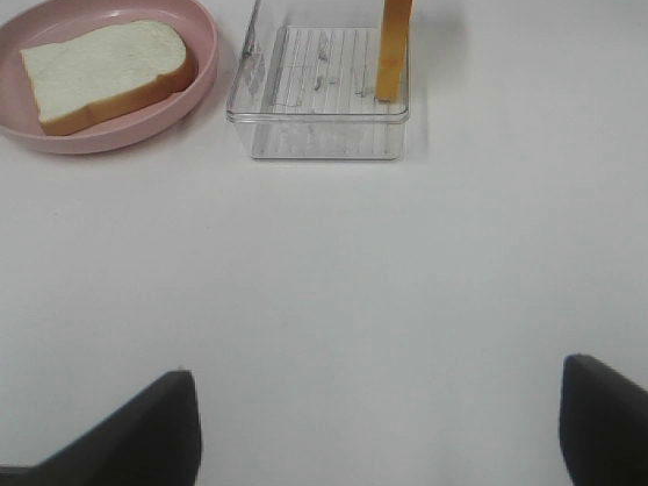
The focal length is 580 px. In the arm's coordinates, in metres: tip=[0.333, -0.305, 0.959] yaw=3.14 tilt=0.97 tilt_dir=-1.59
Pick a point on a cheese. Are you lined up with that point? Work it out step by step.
Cheese: at (386, 72)
Where the gripper would land if lowered vertically: below the picture
Error right in the picture ≈ 0.023 m
Error up in the picture ≈ 0.332 m
Picture right, in the arm's axes = (cos(yaw), sin(yaw)) = (cos(3.14), sin(3.14)) = (-1.000, 0.002)
Picture up, in the arm's axes = (-sin(yaw), cos(yaw)) = (-0.002, -1.000)
Move = error right · picture right + error up · picture up = 0.023 · (-1.000, 0.002) + 0.332 · (-0.002, -1.000) = (-0.024, -0.332) m
Goal = tip + move = (0.333, -0.305) + (-0.024, -0.332) = (0.309, -0.637) m
Distance to move = √((-0.024)² + (-0.332)²) = 0.333 m
Lined up (within 0.02 m)? 0.333 ≥ 0.02, so no
